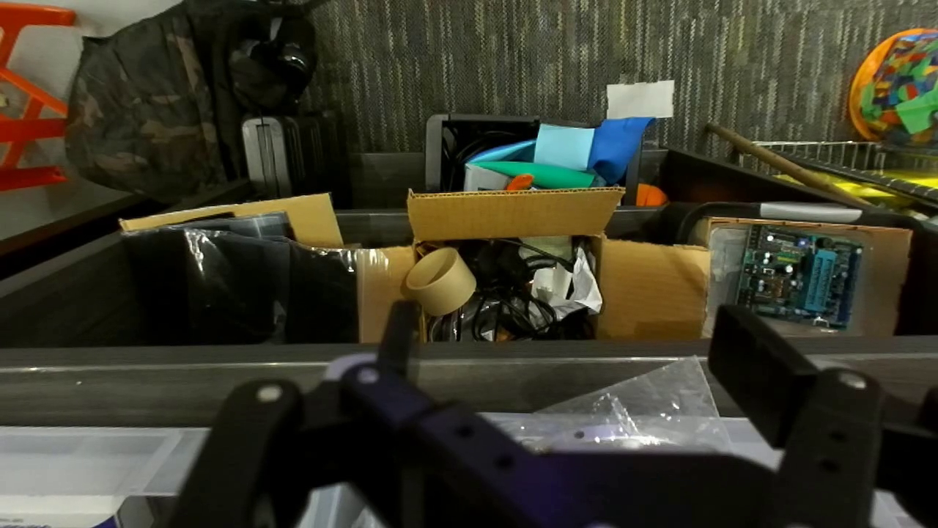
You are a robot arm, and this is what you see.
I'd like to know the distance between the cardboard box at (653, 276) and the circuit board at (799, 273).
approx. 6.4 inches

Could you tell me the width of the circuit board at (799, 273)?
approx. 4.9 inches

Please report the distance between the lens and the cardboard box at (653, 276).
approx. 22.7 inches

